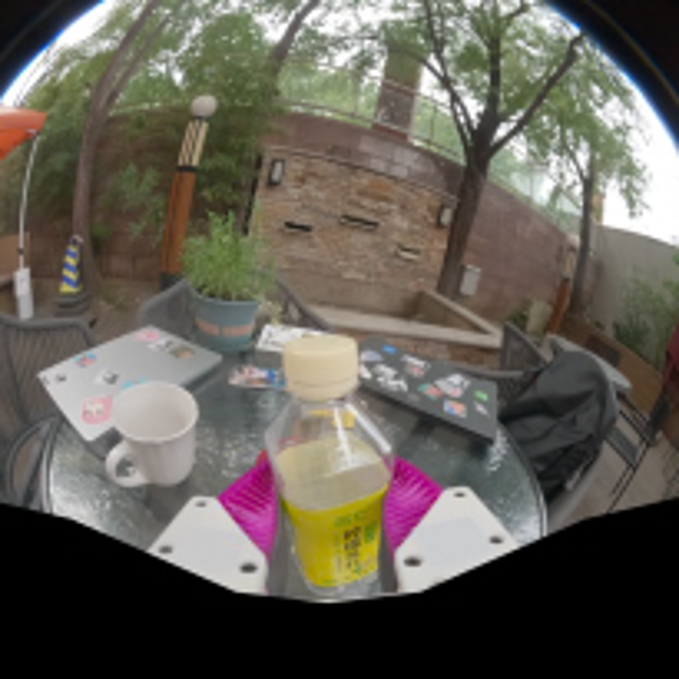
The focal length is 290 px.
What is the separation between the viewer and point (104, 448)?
0.241m

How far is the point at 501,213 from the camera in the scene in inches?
134.23

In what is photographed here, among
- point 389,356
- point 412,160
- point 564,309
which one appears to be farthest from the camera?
point 564,309

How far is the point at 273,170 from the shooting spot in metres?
2.786

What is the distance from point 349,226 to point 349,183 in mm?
528

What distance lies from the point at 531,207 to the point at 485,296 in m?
1.764

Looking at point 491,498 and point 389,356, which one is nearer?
point 491,498

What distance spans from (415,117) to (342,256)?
222.8 centimetres

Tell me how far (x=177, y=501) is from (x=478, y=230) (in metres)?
4.188

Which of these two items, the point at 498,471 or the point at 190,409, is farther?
the point at 498,471

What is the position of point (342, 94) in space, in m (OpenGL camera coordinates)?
(0.075, 3.021, -2.577)

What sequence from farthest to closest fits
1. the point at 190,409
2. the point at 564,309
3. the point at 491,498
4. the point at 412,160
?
the point at 564,309, the point at 412,160, the point at 491,498, the point at 190,409

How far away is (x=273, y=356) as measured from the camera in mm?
596

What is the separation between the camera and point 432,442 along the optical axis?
434 millimetres

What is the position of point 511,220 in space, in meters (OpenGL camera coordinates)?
(2.590, 1.773, -3.482)

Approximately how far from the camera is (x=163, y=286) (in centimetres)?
221.8

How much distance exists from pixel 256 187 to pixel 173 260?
1.334 m

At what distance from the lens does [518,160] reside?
3086mm

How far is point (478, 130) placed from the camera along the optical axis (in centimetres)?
258.8

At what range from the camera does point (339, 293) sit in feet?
11.514

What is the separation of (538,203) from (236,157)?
173.69 inches

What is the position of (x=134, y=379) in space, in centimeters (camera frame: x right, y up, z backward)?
(-32.1, -6.3, -36.6)

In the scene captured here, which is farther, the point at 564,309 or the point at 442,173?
the point at 564,309
